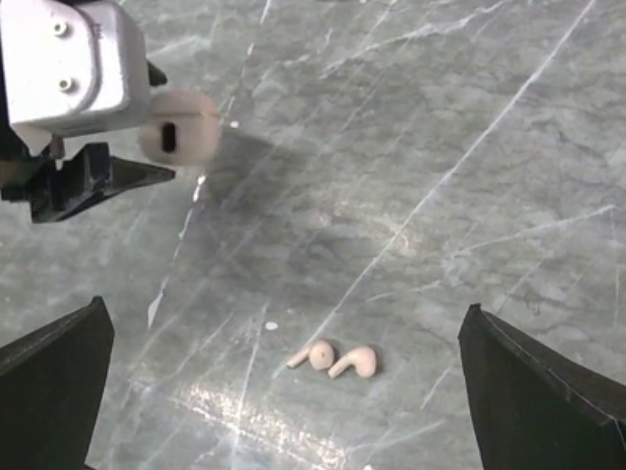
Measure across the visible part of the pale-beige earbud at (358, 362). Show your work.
True span ≈ 2.5 cm
Opposite edges: (335, 362), (376, 362)
Apparent span = 376 - 335 = 41 px
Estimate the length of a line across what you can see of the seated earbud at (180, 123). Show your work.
True span ≈ 4.2 cm
Opposite edges: (180, 92), (180, 166)
Apparent span = 166 - 92 = 74 px
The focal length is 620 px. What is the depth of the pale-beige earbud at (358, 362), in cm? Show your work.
Depth = focal length × true span / apparent span = 620 × 2.5 / 41 = 37.8 cm
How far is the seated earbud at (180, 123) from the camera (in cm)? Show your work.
Depth = focal length × true span / apparent span = 620 × 4.2 / 74 = 35.2 cm
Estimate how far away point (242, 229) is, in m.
0.418
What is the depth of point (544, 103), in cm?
37.2
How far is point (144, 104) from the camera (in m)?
0.243
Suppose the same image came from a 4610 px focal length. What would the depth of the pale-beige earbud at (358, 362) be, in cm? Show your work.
Depth = focal length × true span / apparent span = 4610 × 2.5 / 41 = 281.1 cm
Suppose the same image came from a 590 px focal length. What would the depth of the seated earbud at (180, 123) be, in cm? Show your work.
Depth = focal length × true span / apparent span = 590 × 4.2 / 74 = 33.5 cm
